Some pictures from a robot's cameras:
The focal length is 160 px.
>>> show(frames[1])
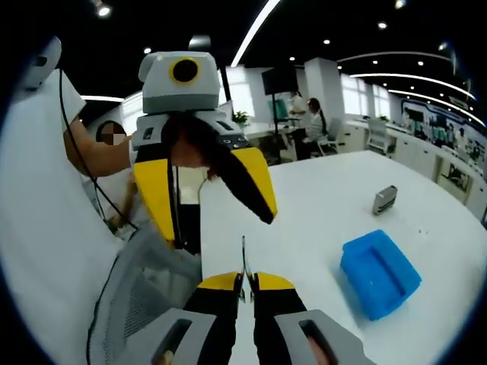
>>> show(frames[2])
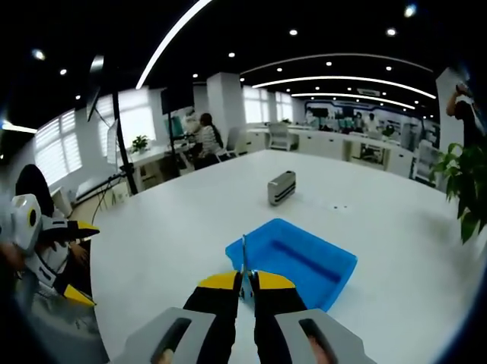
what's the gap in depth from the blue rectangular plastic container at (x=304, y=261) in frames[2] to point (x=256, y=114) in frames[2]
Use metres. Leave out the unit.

4.947

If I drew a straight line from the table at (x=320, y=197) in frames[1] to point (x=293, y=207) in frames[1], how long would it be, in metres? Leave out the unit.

0.104

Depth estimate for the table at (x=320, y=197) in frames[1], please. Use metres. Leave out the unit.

0.489

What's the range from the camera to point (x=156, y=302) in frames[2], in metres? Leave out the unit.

0.183

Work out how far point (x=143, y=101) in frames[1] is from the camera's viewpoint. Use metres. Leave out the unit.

0.104

